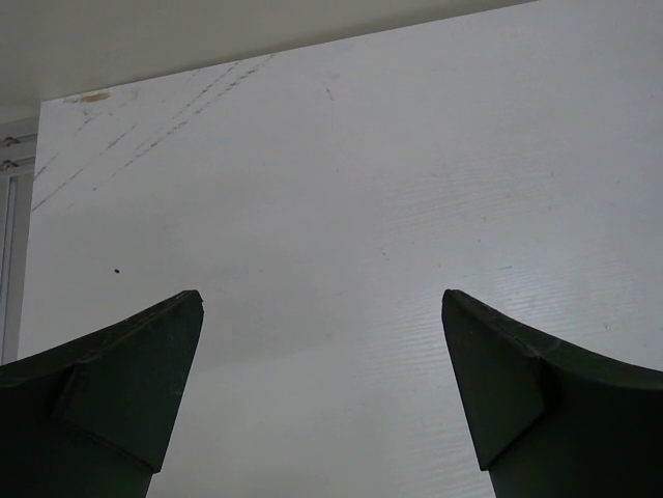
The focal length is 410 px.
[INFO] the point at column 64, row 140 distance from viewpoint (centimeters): 39.7
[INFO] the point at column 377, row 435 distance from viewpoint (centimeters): 28.4
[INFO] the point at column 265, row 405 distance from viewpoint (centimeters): 29.6
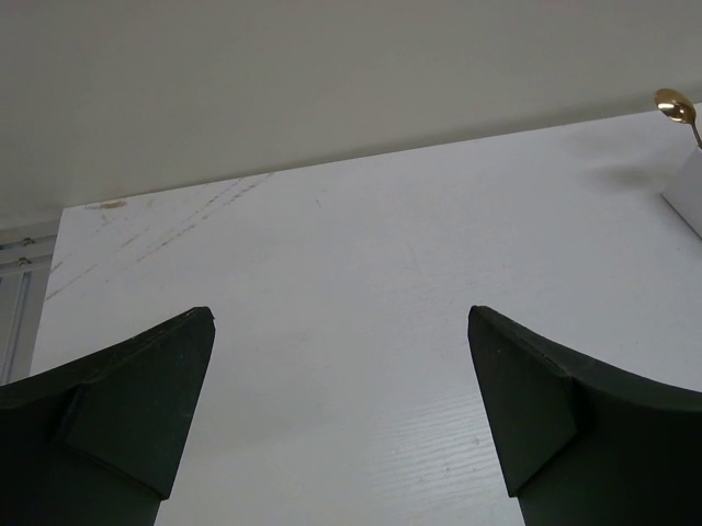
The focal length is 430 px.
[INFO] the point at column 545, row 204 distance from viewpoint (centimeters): 49.9
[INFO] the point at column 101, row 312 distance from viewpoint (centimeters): 41.9
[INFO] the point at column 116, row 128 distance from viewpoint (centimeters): 43.8
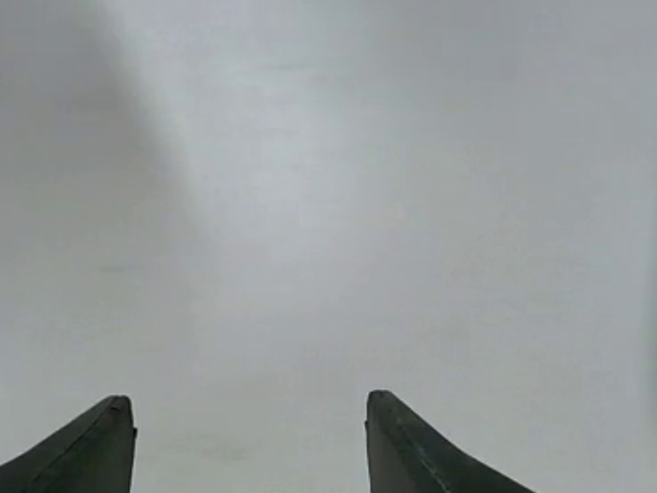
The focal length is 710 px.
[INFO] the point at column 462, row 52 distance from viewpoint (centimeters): 25.1
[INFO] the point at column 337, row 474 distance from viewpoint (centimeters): 29.9
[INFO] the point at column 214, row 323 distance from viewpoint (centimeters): 25.4
